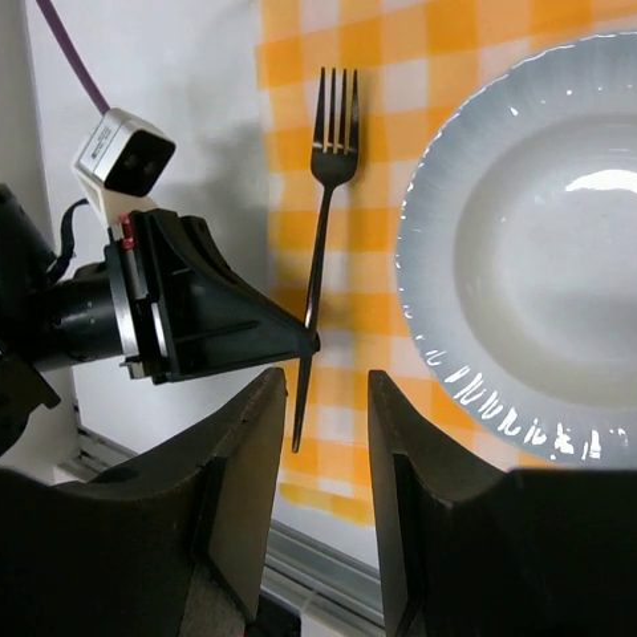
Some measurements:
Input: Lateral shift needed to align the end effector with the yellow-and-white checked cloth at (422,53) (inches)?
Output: right by 1.7
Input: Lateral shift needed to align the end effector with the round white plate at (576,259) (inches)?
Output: right by 4.4
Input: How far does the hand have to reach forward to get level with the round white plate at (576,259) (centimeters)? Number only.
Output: 9.5
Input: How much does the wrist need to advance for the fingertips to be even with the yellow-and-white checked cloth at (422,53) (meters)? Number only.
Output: 0.192
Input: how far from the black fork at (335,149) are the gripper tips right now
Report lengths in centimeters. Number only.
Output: 18.2
